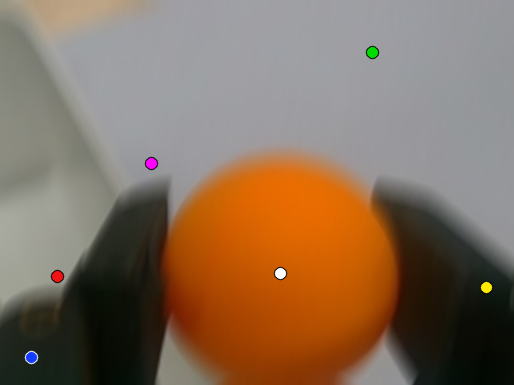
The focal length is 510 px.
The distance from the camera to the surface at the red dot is 9.1 inches.
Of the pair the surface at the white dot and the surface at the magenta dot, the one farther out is the surface at the magenta dot.
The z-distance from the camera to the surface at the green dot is 13.8 inches.
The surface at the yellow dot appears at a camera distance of 3.0 inches.
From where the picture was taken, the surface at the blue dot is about 2.4 inches away.
